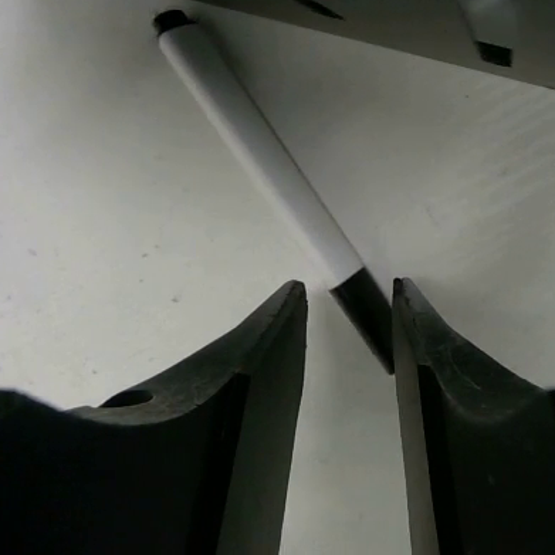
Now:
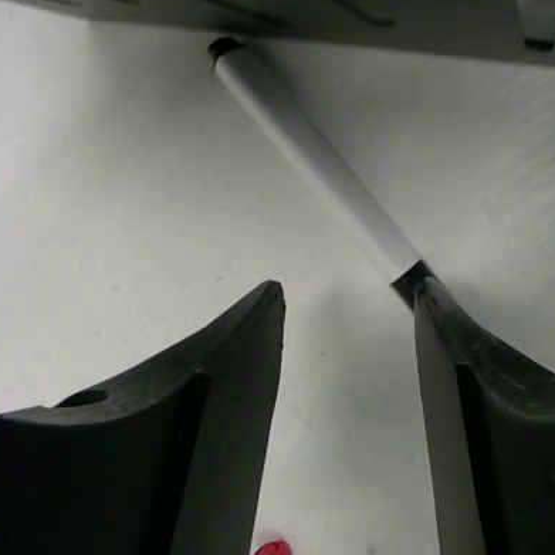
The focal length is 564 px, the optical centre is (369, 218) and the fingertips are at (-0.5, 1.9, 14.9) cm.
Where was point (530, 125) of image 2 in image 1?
[481, 135]
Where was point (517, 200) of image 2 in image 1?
[461, 211]
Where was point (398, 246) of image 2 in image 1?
[341, 250]
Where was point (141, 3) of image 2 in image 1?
out of view
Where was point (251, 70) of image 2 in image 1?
[198, 52]
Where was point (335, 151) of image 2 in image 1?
[281, 142]
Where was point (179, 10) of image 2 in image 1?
out of view
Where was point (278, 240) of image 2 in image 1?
[217, 230]
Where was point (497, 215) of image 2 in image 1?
[439, 224]
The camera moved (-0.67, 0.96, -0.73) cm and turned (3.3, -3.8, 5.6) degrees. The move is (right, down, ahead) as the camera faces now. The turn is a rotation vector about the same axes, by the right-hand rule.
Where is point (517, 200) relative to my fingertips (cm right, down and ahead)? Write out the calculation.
Same point in image 1: (461, 211)
Lens distortion: small
Corrected for the turn = (461, 211) rotated by (-3.3, 3.8, -5.6) degrees = (500, 233)
Disparity in y = 233 - 200 = 33 px
Pixels from centre = 233 - 218 = 15 px
Depth = (focal length * move down - pixels from centre * move ahead) / disparity = (564 * 0.96 - 15 * (-0.73)) / 33 = (541.44 - (-10.95)) / 33 = 552.39 / 33 = 16.7 cm
Right of the camera = (x - centre x) * depth / focal length = (517 - 369) * 16.7 / 564 = 4.4 cm
Down from the camera = (y - centre y) * depth / focal length = (200 - 218) * 16.7 / 564 = -0.5 cm
From the fingertips = (right, down, depth) - fingertips = (4.4, -0.5, 16.7) - (-0.5, 1.9, 14.9) = (4.9, -2.4, 1.8) cm
Is that point where the fingertips would close? no
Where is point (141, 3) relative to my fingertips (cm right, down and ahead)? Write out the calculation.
Same point in image 1: out of view, so can't triangulate
Estimated depth ≈ 13.8 cm
Right of the camera = (x - centre x) * depth / focal length = (141 - 369) * 13.8 / 564 = -5.6 cm
Down from the camera = (y - centre y) * depth / focal length = (3 - 218) * 13.8 / 564 = -5.3 cm
From the fingertips = (right, down, depth) - fingertips = (-5.6, -5.3, 13.8) - (-0.5, 1.9, 14.9) = (-5.1, -7.2, -1.1) cm
Is that point where the fingertips would close? no
